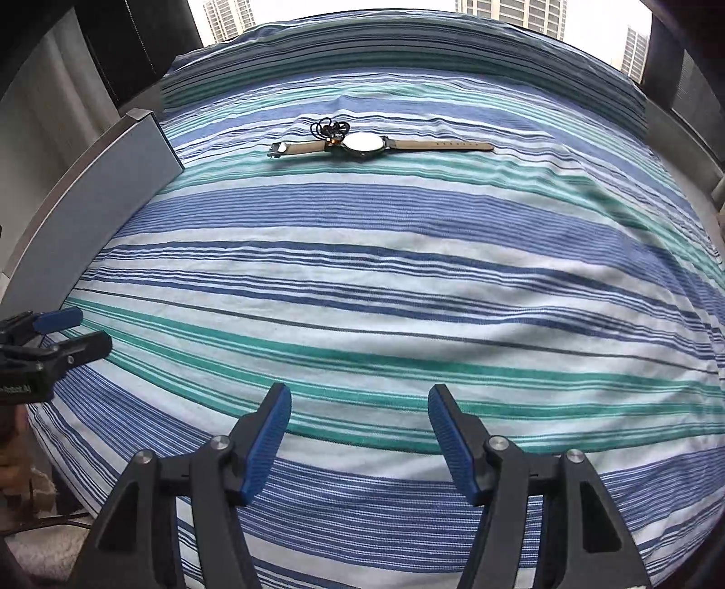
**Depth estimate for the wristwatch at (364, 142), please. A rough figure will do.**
22 cm

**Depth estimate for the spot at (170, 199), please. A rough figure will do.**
24 cm

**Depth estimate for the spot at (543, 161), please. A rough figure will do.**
21 cm

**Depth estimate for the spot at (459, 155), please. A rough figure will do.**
22 cm

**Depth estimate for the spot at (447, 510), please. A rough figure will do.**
10 cm

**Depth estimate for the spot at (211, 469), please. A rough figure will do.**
6 cm

